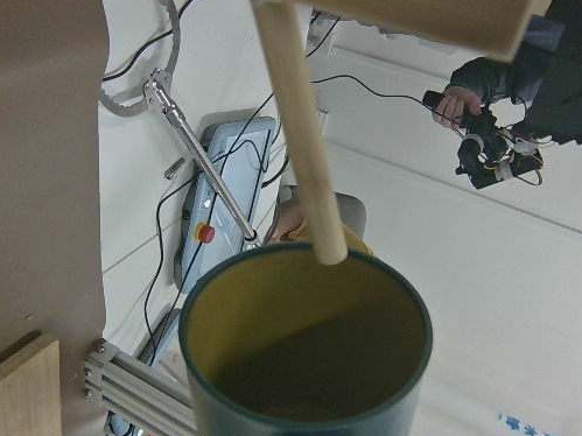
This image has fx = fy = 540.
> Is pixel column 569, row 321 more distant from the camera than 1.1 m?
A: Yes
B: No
A
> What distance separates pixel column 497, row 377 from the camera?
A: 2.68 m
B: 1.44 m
A
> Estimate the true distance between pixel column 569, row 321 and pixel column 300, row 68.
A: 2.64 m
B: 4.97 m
A
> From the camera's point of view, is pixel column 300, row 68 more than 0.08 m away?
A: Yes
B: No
A
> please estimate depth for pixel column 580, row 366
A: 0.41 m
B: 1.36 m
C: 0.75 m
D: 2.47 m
D
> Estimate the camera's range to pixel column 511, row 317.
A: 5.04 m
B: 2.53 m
B
